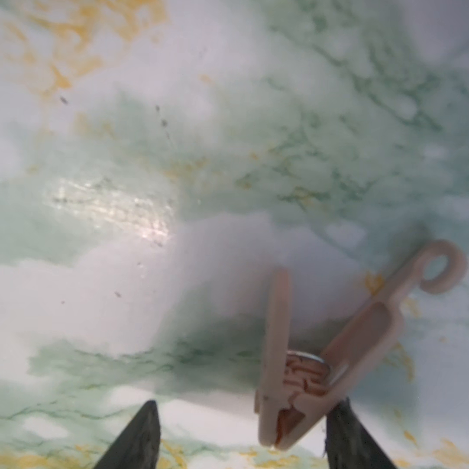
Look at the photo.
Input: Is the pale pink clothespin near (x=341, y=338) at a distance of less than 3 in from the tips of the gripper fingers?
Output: yes
